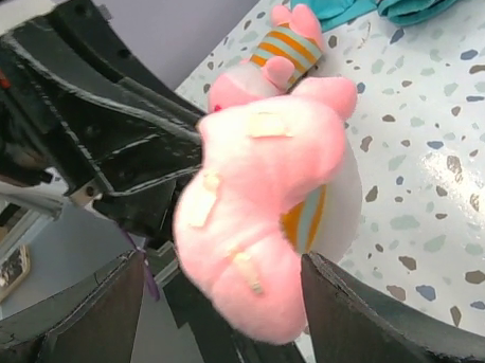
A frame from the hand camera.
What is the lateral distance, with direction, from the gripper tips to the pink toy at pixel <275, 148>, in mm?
right: 20 millimeters
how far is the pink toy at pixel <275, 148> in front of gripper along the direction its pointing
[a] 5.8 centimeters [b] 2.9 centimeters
b
